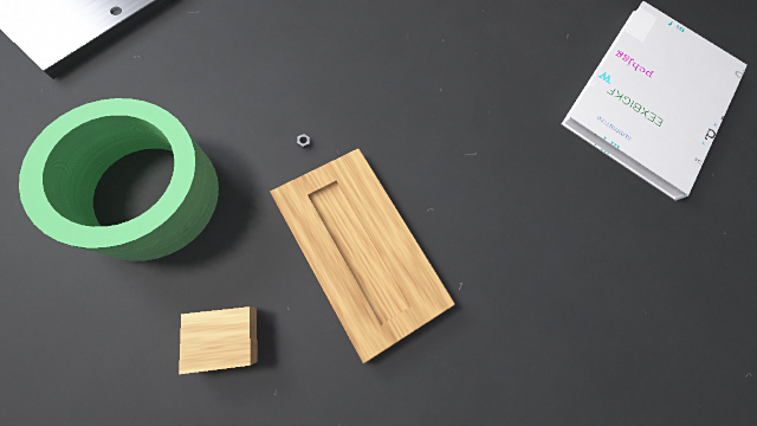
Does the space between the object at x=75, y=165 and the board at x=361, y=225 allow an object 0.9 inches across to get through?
Yep
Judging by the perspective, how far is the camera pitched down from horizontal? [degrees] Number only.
72
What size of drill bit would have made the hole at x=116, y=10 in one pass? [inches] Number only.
0.4
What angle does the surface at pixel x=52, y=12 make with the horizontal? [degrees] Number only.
0
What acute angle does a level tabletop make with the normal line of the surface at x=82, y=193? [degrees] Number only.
0
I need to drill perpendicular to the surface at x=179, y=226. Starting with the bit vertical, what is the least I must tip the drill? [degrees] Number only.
90
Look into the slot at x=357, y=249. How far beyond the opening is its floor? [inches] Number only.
0.2
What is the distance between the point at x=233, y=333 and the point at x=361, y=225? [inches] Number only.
4.4
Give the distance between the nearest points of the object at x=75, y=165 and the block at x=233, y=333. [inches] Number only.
1.9
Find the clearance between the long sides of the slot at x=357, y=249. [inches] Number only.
1.0
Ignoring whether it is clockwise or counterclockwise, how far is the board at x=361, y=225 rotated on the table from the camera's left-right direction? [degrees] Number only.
59
